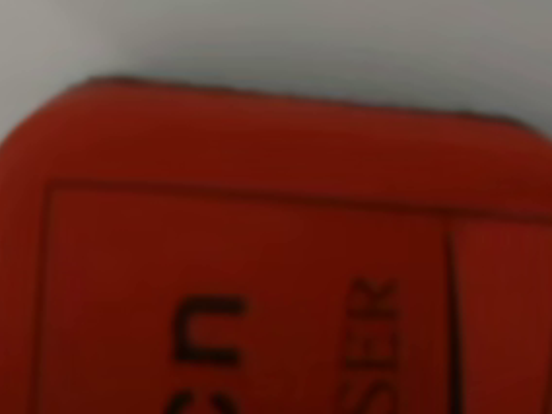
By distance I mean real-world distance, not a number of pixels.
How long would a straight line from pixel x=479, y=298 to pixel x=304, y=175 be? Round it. 2 centimetres.
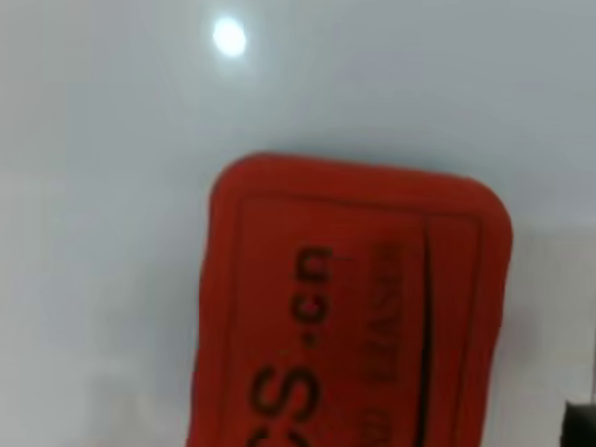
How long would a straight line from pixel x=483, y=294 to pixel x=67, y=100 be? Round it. 10 centimetres.
